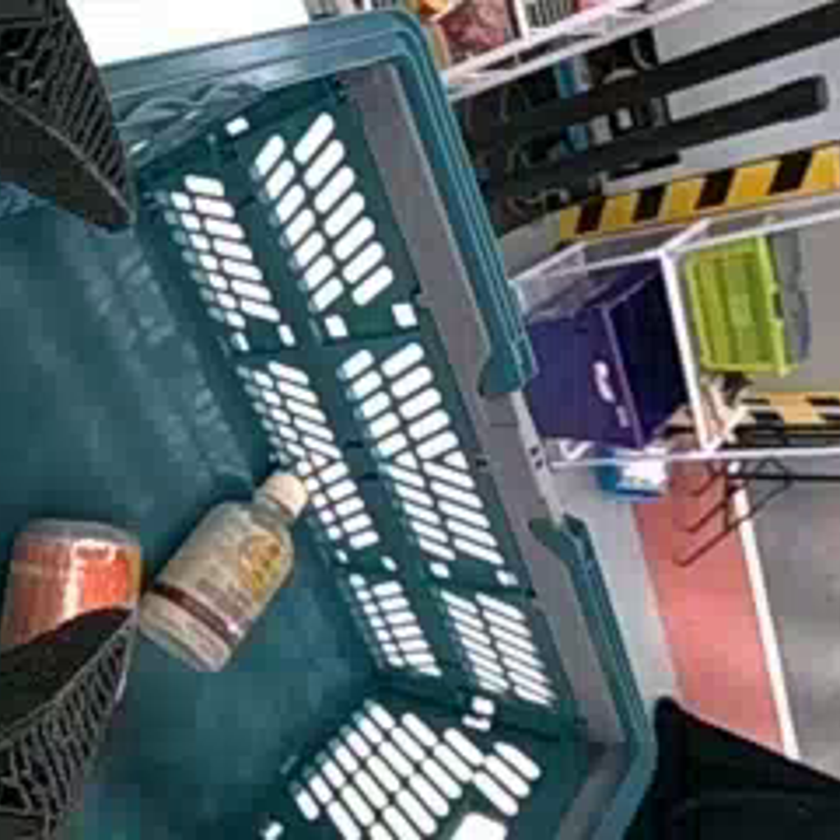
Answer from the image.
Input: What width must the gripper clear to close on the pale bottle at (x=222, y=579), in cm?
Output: 6.6
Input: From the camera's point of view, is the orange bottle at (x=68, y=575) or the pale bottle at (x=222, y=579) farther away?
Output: pale bottle
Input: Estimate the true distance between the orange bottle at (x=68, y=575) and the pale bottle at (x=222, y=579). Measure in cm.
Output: 9.3
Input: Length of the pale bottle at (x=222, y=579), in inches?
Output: 5.4
